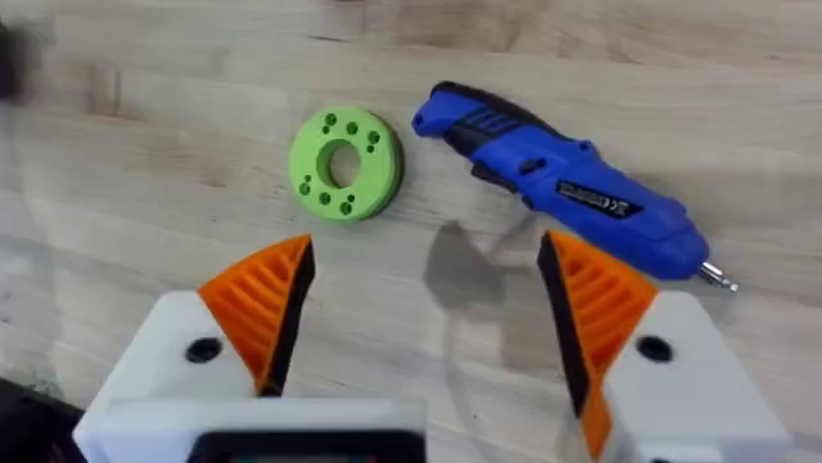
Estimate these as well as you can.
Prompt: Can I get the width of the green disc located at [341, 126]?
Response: Approximately 9.0 centimeters

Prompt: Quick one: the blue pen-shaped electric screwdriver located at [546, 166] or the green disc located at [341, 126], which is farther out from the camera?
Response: The green disc

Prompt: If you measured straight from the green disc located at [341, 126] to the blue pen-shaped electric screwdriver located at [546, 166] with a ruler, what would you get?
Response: Approximately 15.7 centimeters

